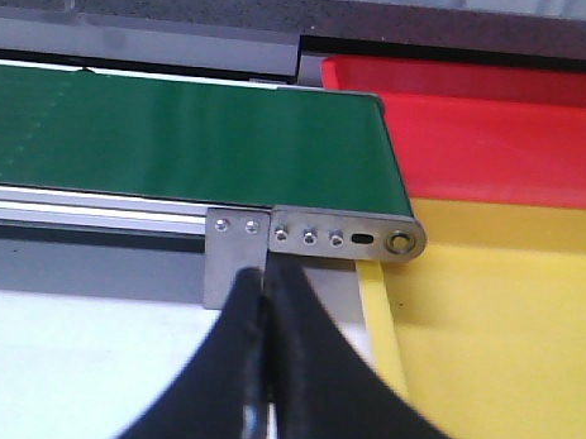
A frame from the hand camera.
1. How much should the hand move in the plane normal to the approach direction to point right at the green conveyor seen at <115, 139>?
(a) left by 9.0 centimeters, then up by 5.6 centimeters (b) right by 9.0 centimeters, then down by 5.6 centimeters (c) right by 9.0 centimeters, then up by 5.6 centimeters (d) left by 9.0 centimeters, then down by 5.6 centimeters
d
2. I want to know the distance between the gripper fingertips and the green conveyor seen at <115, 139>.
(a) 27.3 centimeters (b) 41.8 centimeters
a
